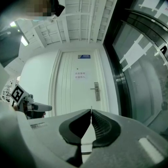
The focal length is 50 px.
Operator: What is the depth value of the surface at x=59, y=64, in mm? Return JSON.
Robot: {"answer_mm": 1016}
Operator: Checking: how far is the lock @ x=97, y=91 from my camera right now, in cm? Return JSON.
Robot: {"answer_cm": 82.6}
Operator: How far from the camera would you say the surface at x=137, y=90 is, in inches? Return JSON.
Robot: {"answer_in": 17.0}
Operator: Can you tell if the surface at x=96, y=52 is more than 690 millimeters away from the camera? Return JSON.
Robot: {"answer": true}
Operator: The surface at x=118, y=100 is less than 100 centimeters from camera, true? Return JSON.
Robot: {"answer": true}
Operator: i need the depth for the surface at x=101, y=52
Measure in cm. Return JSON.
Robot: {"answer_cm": 108.5}
